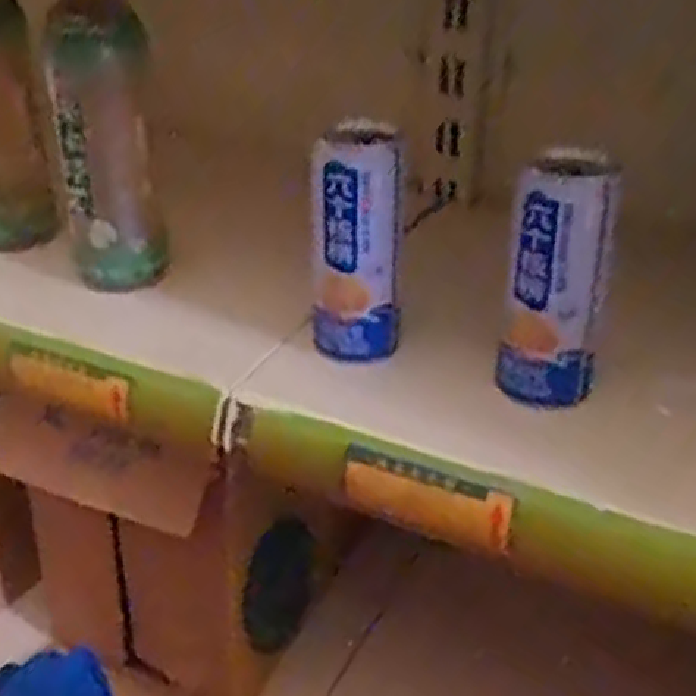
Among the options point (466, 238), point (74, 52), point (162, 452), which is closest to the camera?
point (74, 52)

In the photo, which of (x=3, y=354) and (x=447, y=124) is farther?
(x=447, y=124)

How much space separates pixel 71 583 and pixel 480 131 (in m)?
0.517

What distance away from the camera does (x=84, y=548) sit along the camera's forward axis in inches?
30.80

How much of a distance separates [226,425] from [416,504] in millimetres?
122

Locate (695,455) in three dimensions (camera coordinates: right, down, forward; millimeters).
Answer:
(179, 56, 496)

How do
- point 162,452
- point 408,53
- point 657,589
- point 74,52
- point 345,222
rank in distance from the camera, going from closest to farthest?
point 657,589 → point 345,222 → point 74,52 → point 162,452 → point 408,53

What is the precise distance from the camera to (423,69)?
2.474 ft

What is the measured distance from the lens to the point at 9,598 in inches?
35.78

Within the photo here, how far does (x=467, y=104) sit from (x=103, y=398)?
409 millimetres

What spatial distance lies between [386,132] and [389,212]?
0.043m

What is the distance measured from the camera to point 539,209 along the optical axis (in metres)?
0.465

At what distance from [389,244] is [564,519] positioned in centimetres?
17.4

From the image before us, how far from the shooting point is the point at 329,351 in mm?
573

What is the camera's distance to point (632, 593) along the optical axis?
1.568ft

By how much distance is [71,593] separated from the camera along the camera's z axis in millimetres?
819

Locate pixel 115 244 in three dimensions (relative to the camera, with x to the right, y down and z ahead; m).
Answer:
(-0.151, -0.067, 0.611)

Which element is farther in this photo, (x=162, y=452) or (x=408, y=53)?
(x=408, y=53)

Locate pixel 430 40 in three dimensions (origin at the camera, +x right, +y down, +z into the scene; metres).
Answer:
(0.065, -0.239, 0.732)

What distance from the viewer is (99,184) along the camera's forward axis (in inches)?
23.78

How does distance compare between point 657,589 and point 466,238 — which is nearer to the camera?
point 657,589

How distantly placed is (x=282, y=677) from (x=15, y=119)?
51.0 cm

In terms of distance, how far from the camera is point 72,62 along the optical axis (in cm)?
57.1
